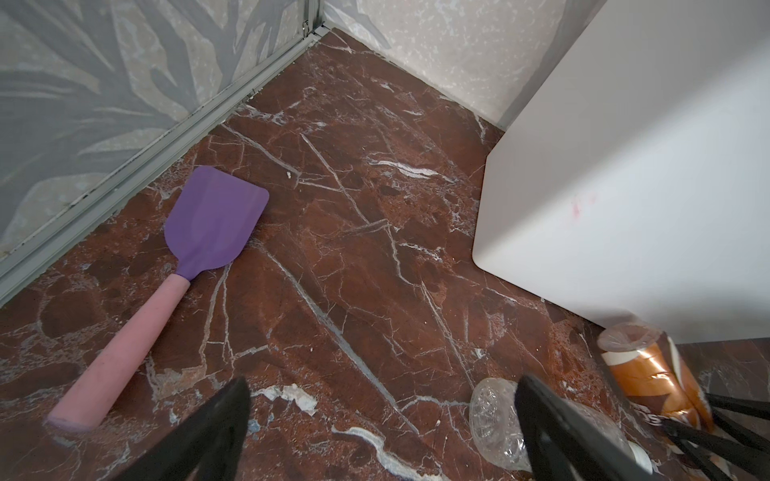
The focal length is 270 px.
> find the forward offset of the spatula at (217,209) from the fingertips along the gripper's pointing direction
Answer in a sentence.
The axial distance from the jaws to the spatula at (217,209) is 17.9 centimeters.
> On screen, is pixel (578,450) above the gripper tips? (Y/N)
N.
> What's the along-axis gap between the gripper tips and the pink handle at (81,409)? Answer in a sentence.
For the fingertips to be even with the pink handle at (81,409), the arm must advance 4.5 centimeters.
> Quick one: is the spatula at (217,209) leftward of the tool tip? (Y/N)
Y
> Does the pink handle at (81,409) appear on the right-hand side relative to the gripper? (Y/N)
N
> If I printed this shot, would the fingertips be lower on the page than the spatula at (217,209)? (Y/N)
Y.
